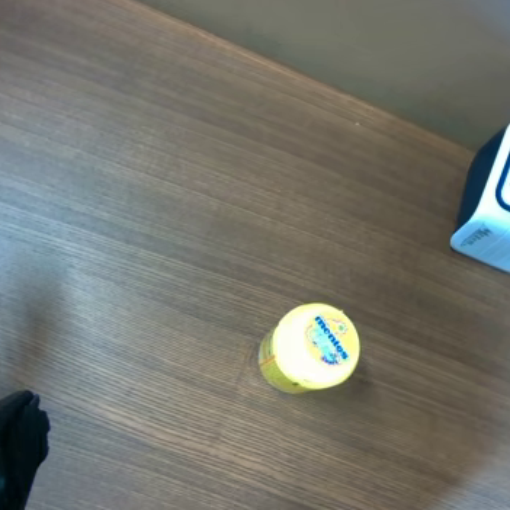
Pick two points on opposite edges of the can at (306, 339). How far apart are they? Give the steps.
Physical span ≈ 5.4 cm
Opposite edges: (300, 307), (316, 389)
Apparent span = √((316 - 300)² + (389 - 307)²) = 84 px
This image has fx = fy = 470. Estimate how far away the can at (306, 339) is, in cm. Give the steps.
Depth = focal length × physical span / apparent span = 470 × 5.4 / 84 = 30.2 cm
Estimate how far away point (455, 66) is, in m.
0.454
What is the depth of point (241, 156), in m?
0.454
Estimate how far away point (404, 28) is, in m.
0.436
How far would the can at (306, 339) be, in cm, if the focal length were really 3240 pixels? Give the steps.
Depth = focal length × physical span / apparent span = 3240 × 5.4 / 84 = 208.3 cm
